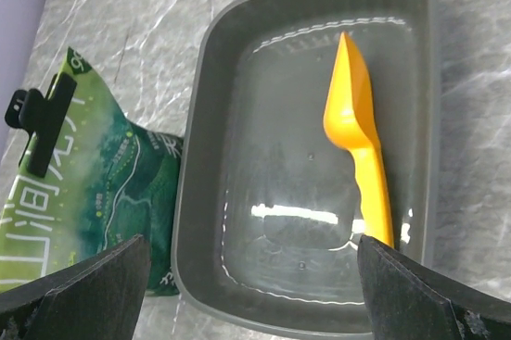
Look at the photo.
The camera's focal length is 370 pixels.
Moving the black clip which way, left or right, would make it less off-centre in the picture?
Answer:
right
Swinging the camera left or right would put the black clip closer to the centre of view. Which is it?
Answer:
left
